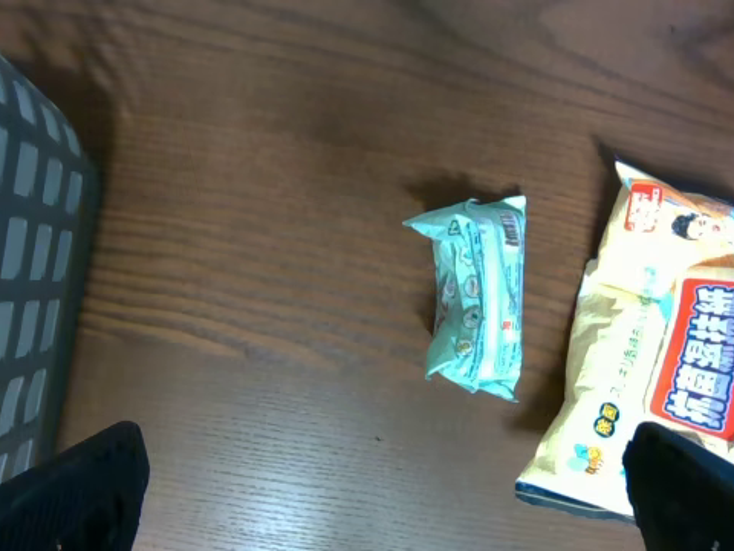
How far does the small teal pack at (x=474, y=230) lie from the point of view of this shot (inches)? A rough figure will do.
11
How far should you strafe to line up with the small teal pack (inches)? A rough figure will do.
right by 2
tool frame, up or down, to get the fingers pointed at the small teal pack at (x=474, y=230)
down
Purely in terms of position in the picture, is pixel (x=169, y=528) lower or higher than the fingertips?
lower
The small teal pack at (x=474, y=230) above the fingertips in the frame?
yes
